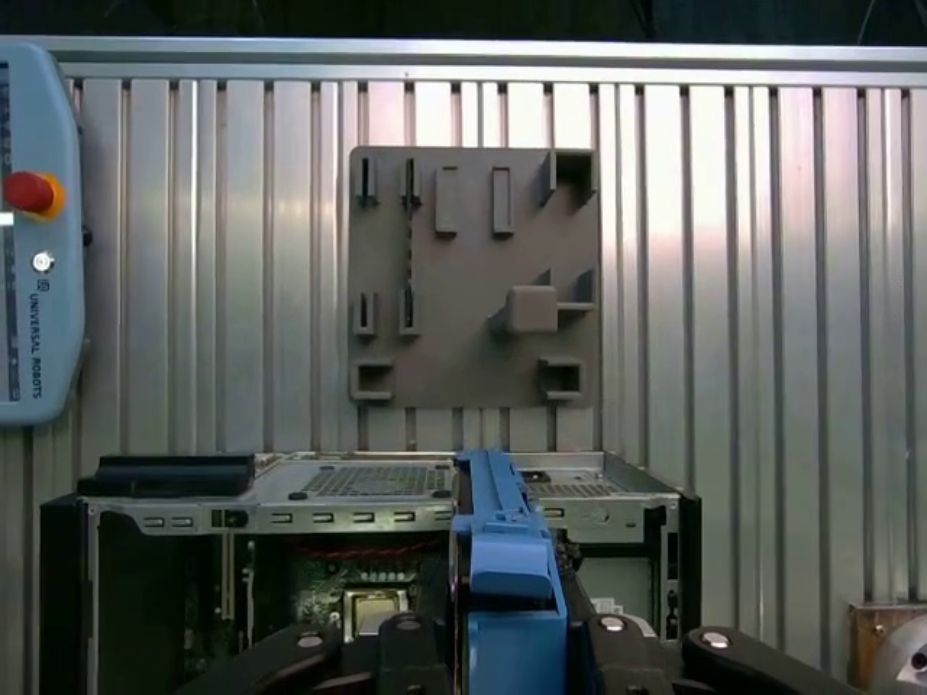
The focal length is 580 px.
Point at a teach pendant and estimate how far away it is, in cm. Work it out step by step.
Location: (29, 233)
Opposite edges: (42, 48), (42, 423)
Size in the image = 423 − 48 = 375 px
Physical size ≈ 28.7 cm
Distance from the camera = focal length × physical size ÷ size in the image = 580 × 28.7 ÷ 375 = 44.4 cm
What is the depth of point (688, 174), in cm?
49.3
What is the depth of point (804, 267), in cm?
49.5
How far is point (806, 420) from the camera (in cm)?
49.3
